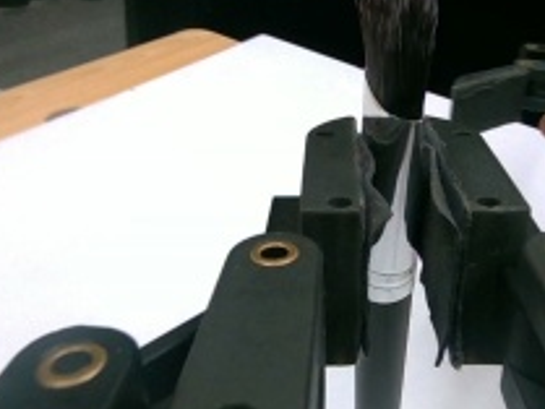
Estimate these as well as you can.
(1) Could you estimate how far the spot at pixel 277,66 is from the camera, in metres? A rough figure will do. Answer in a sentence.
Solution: The distance from the camera to the spot at pixel 277,66 is 0.59 metres.
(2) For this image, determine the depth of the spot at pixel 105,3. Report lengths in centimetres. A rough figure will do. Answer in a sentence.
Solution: In this image, the depth of the spot at pixel 105,3 is roughly 262 centimetres.
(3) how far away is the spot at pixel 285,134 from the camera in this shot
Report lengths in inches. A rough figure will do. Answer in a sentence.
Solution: Measured from the camera, the spot at pixel 285,134 is 19 inches away.
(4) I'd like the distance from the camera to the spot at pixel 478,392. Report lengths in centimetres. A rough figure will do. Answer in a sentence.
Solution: From the lens, the spot at pixel 478,392 is about 28 centimetres away.
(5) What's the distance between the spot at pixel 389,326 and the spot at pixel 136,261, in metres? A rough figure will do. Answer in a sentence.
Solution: A string stretched from the spot at pixel 389,326 to the spot at pixel 136,261 would measure 0.26 metres.
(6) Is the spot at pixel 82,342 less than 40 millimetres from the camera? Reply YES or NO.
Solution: NO
